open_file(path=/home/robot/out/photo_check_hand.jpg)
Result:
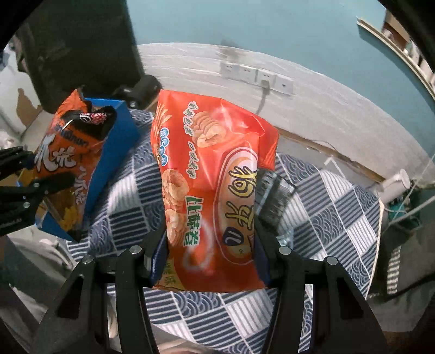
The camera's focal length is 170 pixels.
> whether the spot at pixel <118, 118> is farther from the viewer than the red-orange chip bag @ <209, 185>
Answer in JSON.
{"estimate": true}
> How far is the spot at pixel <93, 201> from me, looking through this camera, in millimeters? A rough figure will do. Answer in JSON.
{"estimate_mm": 273}
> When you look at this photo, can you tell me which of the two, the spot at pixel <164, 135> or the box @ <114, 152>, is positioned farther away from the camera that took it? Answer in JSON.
{"estimate": "box @ <114, 152>"}
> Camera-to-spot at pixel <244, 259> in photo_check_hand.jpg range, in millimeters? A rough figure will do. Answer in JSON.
{"estimate_mm": 89}
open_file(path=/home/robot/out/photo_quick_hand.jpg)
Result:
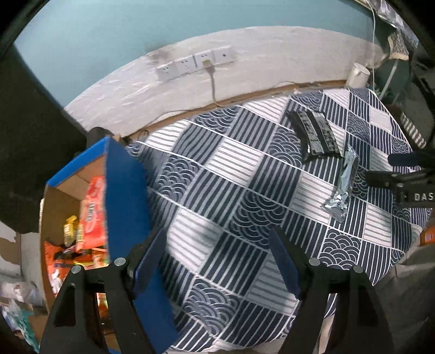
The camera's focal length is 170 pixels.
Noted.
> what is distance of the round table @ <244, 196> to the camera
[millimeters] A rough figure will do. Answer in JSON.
{"estimate_mm": 228}
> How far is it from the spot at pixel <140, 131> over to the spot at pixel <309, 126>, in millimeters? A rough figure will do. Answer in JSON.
{"estimate_mm": 787}
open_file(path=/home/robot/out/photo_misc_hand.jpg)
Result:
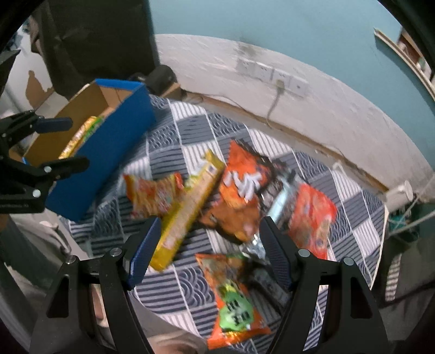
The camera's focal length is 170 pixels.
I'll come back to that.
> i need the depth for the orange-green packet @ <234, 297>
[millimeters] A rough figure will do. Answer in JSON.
{"estimate_mm": 161}
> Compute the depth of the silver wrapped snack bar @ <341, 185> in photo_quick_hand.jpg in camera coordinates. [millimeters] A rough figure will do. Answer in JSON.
{"estimate_mm": 204}
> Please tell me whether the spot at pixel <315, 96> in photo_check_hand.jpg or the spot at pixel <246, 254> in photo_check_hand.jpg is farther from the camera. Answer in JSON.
{"estimate": "spot at pixel <315, 96> in photo_check_hand.jpg"}
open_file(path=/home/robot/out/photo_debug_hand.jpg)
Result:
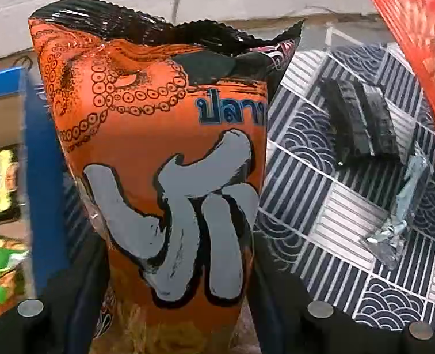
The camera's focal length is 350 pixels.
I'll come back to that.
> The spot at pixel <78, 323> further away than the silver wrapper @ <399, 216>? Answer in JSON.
{"estimate": false}
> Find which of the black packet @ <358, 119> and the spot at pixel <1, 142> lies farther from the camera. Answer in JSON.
{"estimate": "black packet @ <358, 119>"}
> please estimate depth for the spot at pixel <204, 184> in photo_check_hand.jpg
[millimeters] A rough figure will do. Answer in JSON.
{"estimate_mm": 92}
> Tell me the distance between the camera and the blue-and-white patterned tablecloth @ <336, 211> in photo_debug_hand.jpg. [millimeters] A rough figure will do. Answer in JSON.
{"estimate_mm": 314}
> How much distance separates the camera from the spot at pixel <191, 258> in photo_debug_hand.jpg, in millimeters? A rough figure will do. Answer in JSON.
{"estimate_mm": 90}
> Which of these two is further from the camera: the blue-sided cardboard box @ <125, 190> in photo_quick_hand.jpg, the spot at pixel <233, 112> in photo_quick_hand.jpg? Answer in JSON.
{"estimate": "spot at pixel <233, 112> in photo_quick_hand.jpg"}
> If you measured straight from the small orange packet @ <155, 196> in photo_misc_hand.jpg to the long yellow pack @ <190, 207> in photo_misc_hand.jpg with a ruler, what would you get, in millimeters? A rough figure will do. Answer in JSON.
{"estimate_mm": 57}
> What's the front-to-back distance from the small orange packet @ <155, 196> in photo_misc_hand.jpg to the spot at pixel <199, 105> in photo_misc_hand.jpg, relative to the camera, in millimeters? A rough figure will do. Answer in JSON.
{"estimate_mm": 620}
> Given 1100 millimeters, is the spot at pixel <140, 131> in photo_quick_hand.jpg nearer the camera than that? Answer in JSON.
{"estimate": true}
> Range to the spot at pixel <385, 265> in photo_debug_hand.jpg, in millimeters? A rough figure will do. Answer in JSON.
{"estimate_mm": 294}
